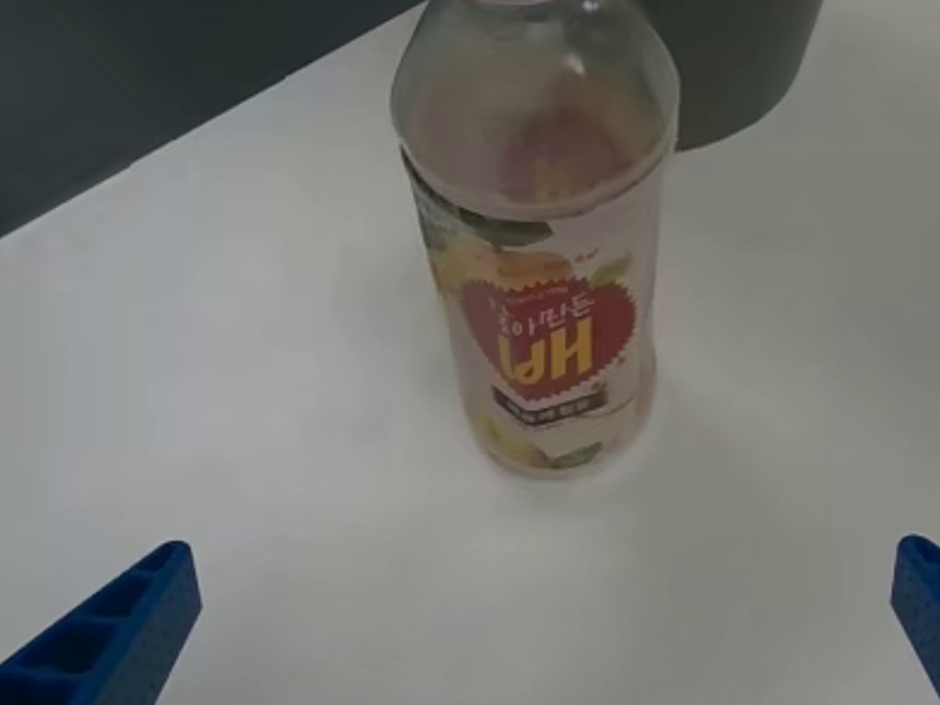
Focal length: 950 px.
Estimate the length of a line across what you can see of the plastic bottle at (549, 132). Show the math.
Physical size ≈ 6.3 cm
Opposite edges: (410, 167), (678, 101)
Size in pixels = √((678 - 410)² + (167 - 101)²) = 276 px
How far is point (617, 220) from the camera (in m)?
0.220
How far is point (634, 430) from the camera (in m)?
0.324
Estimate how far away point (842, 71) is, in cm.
43.5
